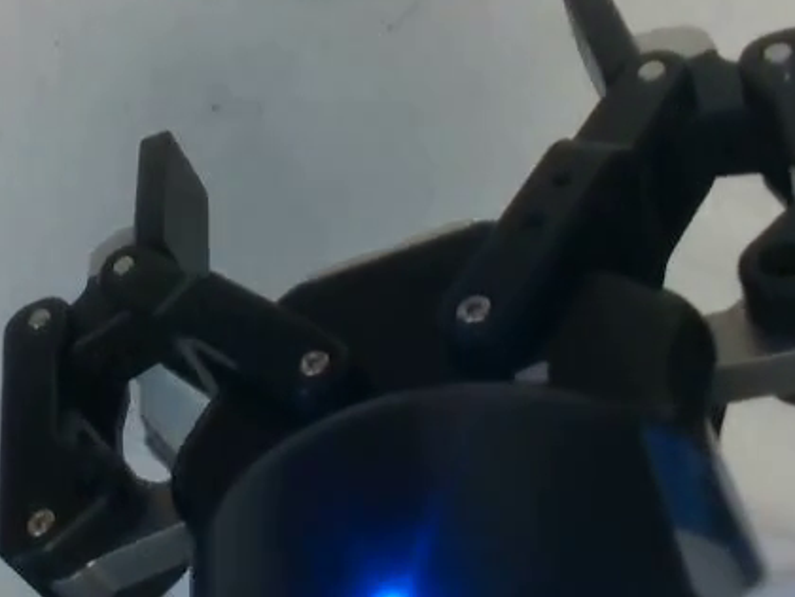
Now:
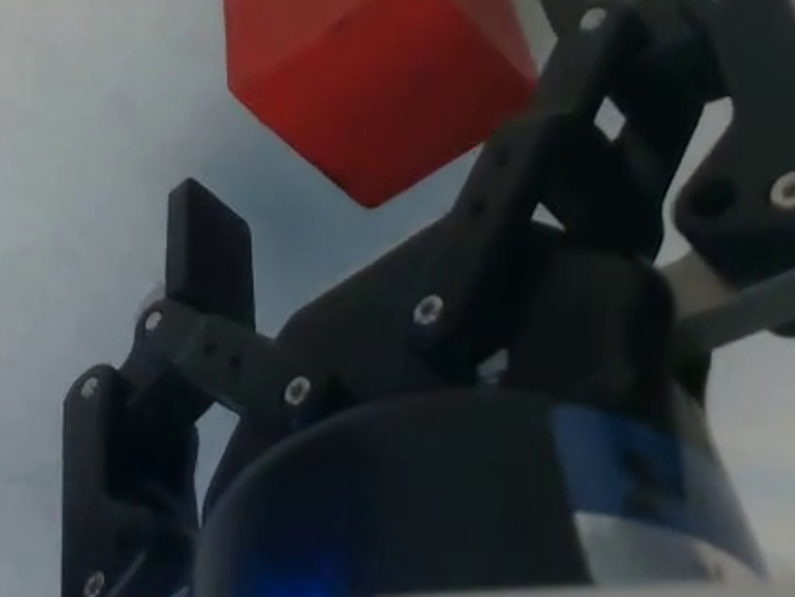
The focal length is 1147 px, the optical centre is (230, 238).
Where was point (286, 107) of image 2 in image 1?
out of view
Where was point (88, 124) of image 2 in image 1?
out of view
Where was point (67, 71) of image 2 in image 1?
out of view
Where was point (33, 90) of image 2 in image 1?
out of view
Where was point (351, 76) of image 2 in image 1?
out of view
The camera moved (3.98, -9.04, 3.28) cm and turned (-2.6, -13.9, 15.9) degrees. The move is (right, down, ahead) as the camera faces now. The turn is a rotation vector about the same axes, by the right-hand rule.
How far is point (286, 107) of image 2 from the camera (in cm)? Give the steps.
Match in image 1: out of view, so can't triangulate
Depth ≈ 24.3 cm
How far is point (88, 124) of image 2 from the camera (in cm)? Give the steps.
Match in image 1: out of view, so can't triangulate
Depth ≈ 30.8 cm
